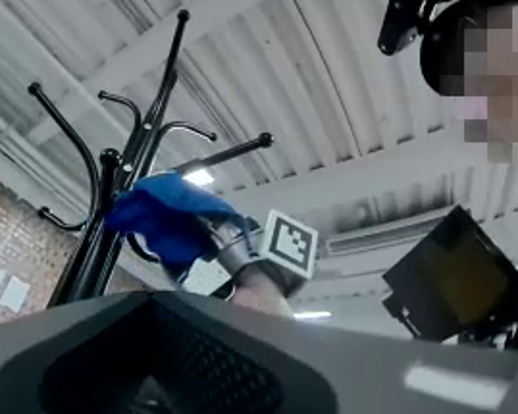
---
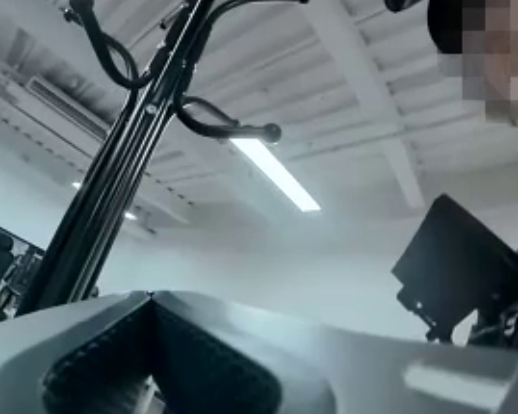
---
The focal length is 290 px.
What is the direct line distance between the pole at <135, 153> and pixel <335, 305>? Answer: My estimate is 3.34 metres.
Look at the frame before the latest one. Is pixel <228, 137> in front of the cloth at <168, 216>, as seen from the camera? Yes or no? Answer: No.
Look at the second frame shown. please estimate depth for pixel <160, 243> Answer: About 5.25 metres.
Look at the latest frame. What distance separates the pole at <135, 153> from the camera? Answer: 0.24 metres or so.
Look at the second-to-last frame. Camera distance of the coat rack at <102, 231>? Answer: Around 0.33 metres.
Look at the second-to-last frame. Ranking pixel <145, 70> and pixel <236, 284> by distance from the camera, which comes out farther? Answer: Looks like pixel <145, 70>.
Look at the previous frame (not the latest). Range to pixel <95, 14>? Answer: Somewhere near 1.43 metres.
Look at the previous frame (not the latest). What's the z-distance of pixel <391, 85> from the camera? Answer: Around 1.98 metres.
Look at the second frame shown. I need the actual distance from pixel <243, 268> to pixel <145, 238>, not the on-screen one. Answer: Somewhere around 2.31 metres.
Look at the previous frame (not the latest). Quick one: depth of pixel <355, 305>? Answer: 5.07 metres from the camera.
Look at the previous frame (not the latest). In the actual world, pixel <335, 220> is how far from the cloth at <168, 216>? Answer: Around 3.17 metres, point to point.
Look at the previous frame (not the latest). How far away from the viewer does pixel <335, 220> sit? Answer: The depth is 3.36 metres.
